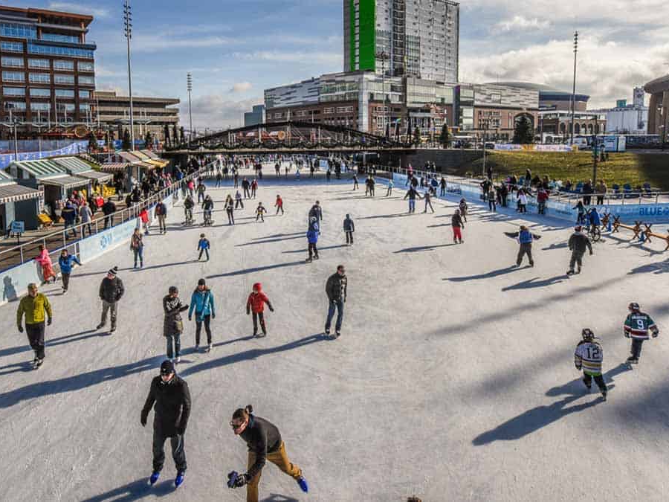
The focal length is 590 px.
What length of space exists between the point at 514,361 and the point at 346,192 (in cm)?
3533

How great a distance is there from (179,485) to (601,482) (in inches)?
200

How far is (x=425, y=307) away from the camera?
1466cm

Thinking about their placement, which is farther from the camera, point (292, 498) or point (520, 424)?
point (520, 424)

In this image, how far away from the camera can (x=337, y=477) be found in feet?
23.5

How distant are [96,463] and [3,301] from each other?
9523 mm

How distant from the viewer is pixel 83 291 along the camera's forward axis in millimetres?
16353

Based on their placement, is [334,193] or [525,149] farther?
[525,149]

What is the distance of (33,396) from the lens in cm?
958

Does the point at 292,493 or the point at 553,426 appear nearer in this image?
the point at 292,493

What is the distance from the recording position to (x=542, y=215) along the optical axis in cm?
3119

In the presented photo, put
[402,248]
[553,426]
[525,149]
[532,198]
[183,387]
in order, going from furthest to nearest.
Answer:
[525,149] > [532,198] > [402,248] > [553,426] > [183,387]

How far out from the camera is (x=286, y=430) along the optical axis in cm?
837

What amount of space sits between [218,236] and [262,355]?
15028 mm

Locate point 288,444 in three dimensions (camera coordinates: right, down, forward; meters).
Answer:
(-0.63, 2.62, 7.97)

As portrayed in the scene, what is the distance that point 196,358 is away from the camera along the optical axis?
442 inches

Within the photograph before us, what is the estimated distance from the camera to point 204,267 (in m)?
19.3

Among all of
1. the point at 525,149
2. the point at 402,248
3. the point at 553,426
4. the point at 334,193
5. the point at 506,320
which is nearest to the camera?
the point at 553,426

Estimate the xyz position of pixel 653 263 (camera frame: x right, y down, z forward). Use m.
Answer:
(10.43, 0.41, 19.21)

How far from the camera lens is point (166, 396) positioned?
6.69 metres

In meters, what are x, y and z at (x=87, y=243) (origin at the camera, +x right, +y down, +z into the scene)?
(-8.71, -0.26, 20.70)

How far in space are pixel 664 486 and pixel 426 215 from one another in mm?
25449

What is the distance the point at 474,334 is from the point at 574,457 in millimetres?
5020
